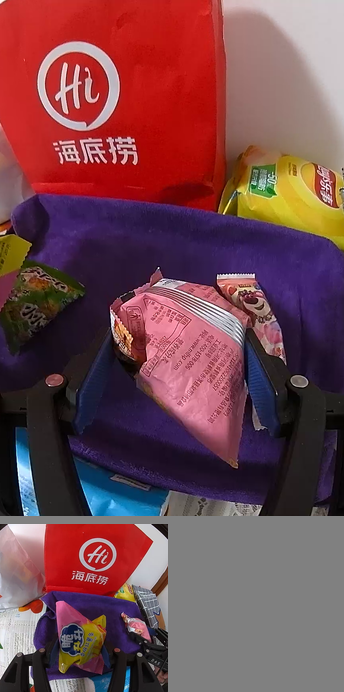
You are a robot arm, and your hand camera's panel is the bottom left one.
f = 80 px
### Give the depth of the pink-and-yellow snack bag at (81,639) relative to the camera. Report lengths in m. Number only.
0.083

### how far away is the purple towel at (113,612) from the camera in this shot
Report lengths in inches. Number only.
10.4

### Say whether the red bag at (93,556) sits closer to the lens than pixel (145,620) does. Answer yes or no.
Yes.

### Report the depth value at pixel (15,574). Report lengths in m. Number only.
0.110

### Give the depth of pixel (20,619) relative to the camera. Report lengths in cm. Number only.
16.6

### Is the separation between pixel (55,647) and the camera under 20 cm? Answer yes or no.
Yes.

